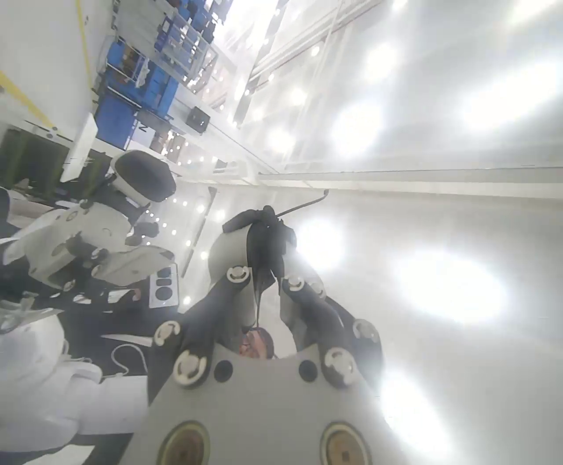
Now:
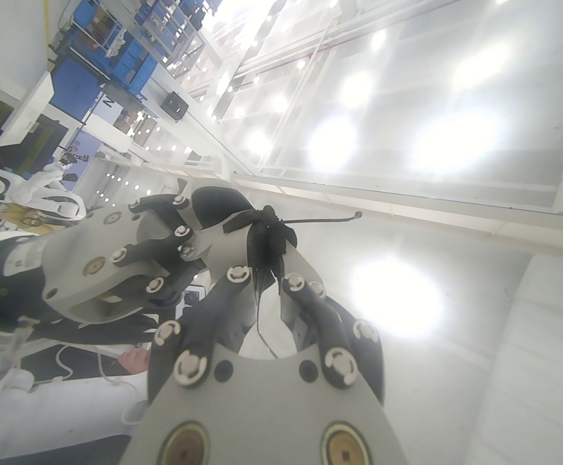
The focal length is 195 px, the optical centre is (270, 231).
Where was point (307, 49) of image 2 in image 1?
[320, 33]
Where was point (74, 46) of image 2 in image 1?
[110, 84]
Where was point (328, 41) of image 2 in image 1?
[343, 19]
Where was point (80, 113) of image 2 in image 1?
[122, 142]
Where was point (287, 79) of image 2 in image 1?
[302, 69]
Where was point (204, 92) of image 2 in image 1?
[223, 101]
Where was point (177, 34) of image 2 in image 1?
[193, 51]
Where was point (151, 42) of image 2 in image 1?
[171, 65]
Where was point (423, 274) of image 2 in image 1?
[484, 258]
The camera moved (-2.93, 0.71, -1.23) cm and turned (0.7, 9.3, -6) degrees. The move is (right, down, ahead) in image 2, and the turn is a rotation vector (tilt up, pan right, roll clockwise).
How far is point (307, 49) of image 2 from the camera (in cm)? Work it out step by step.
In image 1: (320, 33)
Lens distortion: small
Corrected for the turn = (320, 33) rotated by (-0.7, -9.3, 6) degrees = (306, 49)
Disparity in x = 306 − 307 = -1 px, too small to triangulate
Depth by eye ≈ 535.5 cm
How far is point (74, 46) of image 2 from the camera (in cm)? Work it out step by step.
In image 1: (110, 84)
Lens distortion: small
Corrected for the turn = (110, 84) rotated by (-0.7, -9.3, 6) degrees = (71, 45)
Disparity in x = 71 − 74 = -3 px, too small to triangulate
Depth by eye ≈ 334.0 cm
